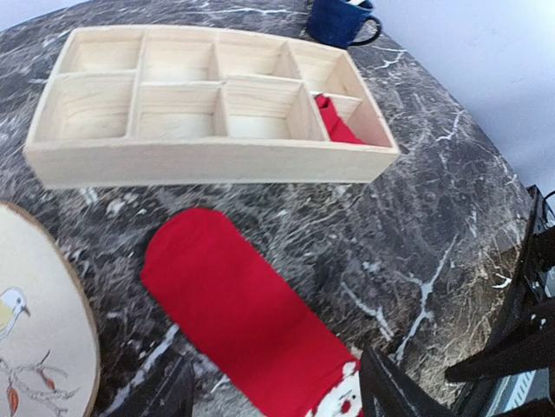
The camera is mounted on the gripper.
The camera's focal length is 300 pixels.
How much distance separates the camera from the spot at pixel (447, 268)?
Somewhere near 282 millimetres.
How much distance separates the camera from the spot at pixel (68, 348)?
Somewhere near 144 millimetres.
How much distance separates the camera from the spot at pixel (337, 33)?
Somewhere near 391 millimetres.
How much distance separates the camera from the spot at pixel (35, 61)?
Somewhere near 248 millimetres.
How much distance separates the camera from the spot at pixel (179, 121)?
Somewhere near 261 millimetres.
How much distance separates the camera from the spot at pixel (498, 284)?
Somewhere near 299 millimetres.
